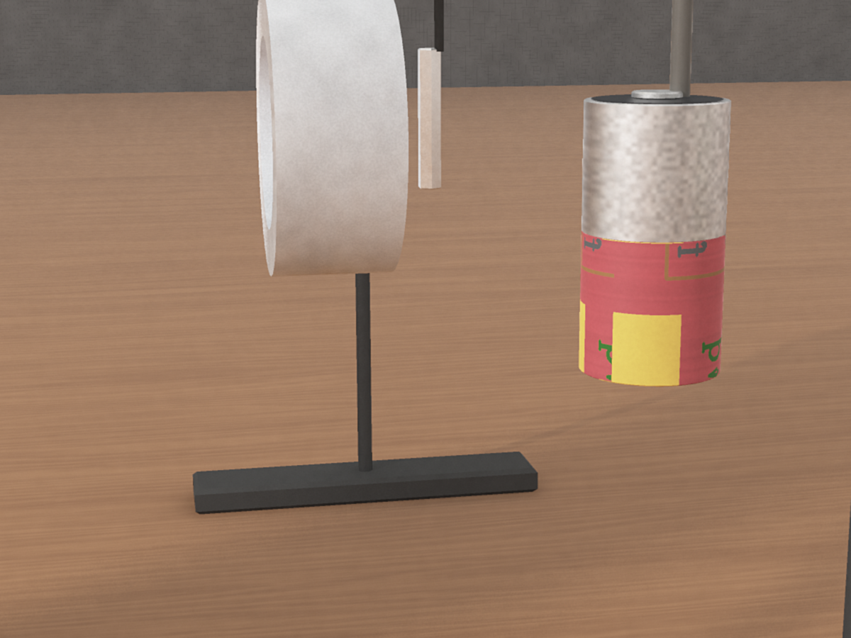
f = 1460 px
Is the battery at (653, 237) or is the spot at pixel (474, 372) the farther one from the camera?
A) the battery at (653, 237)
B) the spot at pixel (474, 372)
B
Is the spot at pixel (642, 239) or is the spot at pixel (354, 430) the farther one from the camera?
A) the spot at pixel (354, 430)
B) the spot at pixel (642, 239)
A
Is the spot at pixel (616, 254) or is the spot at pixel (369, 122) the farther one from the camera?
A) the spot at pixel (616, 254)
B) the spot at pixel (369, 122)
B
